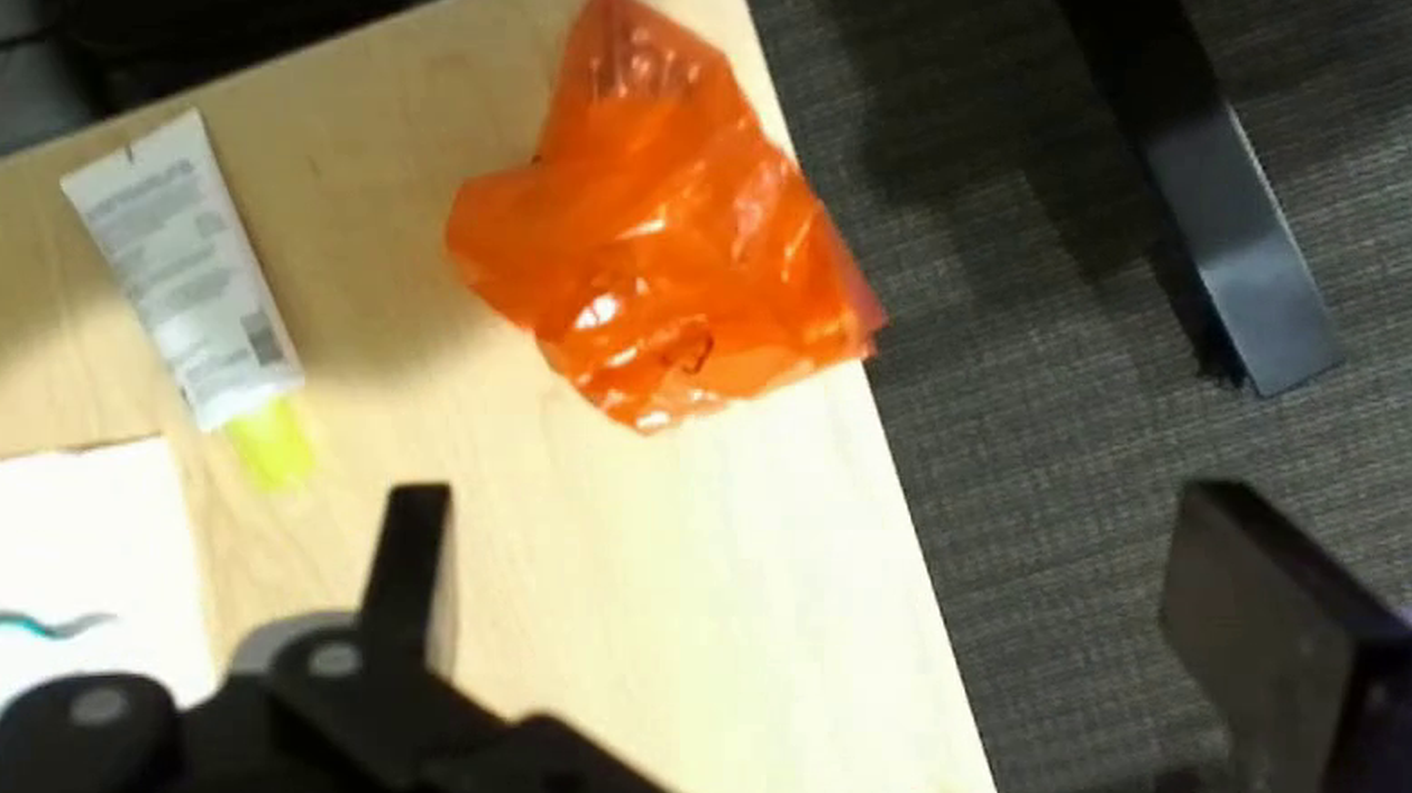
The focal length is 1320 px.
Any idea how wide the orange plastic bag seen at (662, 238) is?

4.6 in

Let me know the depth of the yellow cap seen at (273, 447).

17.1 in

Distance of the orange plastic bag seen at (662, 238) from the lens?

16.0 in

